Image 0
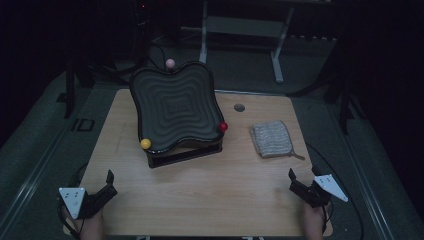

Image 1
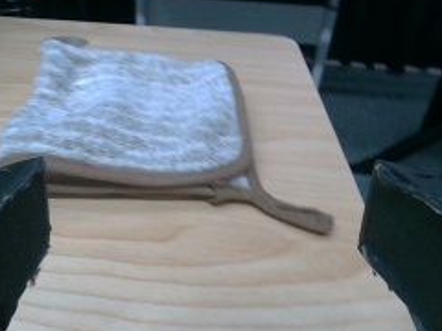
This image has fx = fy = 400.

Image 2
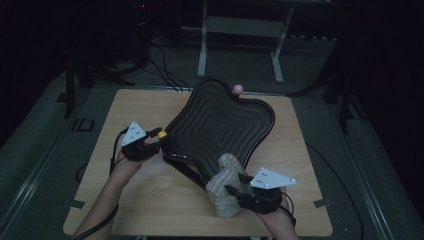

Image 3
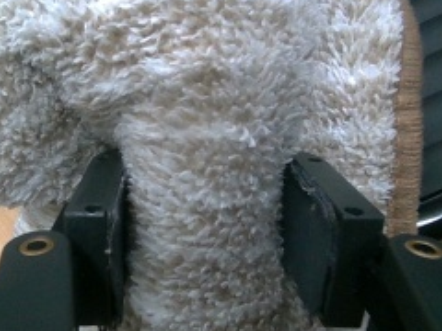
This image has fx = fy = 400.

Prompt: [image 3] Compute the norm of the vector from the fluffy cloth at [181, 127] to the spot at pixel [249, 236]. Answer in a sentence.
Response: The fluffy cloth at [181, 127] and the spot at pixel [249, 236] sit about 1.2 in from each other.

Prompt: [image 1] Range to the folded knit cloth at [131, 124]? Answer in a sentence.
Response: The z-distance from the camera to the folded knit cloth at [131, 124] is 8.9 in.

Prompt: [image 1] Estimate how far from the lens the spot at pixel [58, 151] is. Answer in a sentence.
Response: The spot at pixel [58, 151] has a depth from the camera of 7.5 in.

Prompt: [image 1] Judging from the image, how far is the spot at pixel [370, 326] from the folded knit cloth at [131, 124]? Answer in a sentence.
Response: From the spot at pixel [370, 326] to the folded knit cloth at [131, 124] it is 6.0 in.

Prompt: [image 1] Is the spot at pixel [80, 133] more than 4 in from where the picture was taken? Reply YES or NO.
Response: YES

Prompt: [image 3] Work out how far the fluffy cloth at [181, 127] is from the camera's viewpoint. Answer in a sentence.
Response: The fluffy cloth at [181, 127] lies at roughly 3.5 in from the camera.

